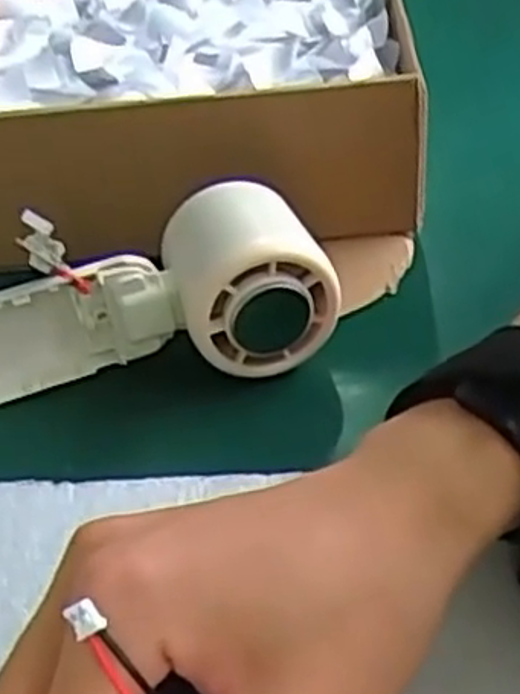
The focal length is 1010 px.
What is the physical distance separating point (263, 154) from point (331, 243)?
0.169 feet

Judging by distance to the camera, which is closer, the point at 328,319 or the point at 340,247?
the point at 328,319

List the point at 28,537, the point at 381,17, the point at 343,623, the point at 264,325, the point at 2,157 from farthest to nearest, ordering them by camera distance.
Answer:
the point at 381,17 > the point at 2,157 > the point at 264,325 > the point at 28,537 > the point at 343,623

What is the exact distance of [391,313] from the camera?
41.1 cm

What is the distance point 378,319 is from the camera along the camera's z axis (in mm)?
408

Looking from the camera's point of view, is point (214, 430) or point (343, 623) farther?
point (214, 430)

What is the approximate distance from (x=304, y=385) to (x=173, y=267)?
6.6 centimetres

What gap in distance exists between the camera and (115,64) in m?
0.45

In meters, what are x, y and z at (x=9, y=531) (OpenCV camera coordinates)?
(-0.078, 0.058, 0.316)

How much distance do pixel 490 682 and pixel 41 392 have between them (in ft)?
0.64

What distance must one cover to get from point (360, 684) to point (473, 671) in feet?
0.25

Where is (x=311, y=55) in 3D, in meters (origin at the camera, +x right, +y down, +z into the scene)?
(0.023, -0.128, 0.455)

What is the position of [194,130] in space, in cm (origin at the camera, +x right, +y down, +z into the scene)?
(-2.5, -8.4, 40.1)

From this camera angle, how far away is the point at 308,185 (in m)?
0.42

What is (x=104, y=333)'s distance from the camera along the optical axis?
0.38 m

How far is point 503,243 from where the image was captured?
439 mm

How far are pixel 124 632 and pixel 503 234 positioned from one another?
0.30 m

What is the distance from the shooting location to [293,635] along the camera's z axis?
0.20 m

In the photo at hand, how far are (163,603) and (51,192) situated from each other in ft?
0.83

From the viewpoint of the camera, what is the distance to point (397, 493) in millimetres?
236

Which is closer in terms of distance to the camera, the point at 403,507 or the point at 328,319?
the point at 403,507

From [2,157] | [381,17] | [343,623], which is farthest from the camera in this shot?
[381,17]

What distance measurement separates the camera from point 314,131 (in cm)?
40.5
